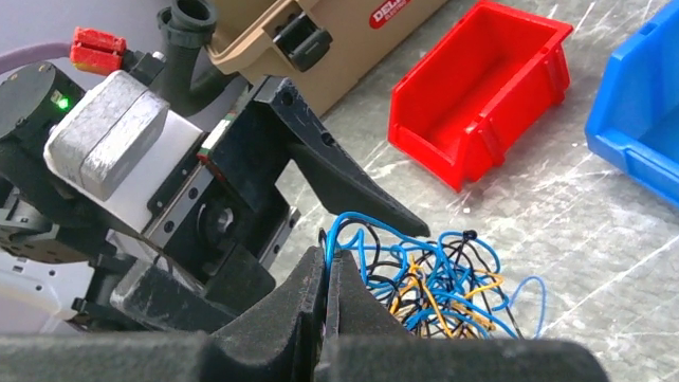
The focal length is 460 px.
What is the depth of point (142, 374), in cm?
3.1
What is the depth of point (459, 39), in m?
0.50
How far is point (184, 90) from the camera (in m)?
0.64
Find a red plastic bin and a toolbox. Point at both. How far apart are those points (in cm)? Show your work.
Red plastic bin: pixel (490, 78), depth ≈ 53.5 cm
Toolbox: pixel (318, 7), depth ≈ 54.1 cm
Offset in the image plane ≈ 21.8 cm
Depth offset = 54.1 - 53.5 = 0.6 cm
Distance = √(offset in the image plane² + depth offset²) = √(21.8² + 0.6²) = 21.8 cm
